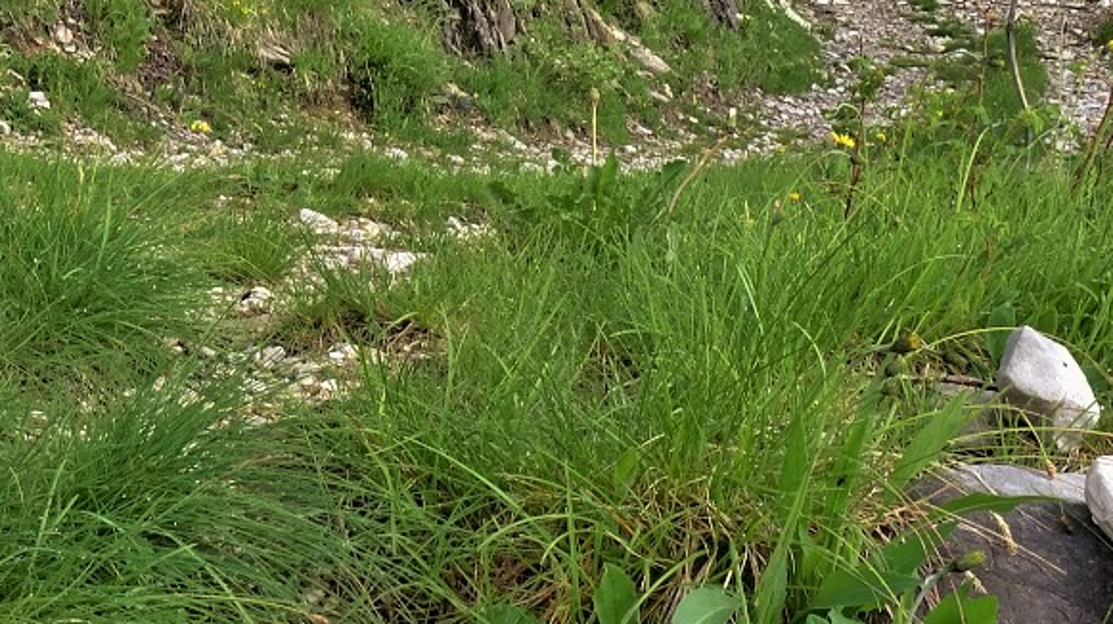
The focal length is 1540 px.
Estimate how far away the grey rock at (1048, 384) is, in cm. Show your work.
Opposite edges: (1001, 356), (1101, 411)
True size ~ 26.1 cm
Apparent size = sqrt((1101 - 1001)**2 + (411 - 356)**2) = 114 px
Depth = focal length * true size / apparent size = 1540 * 26.1 / 114 = 352.6 cm
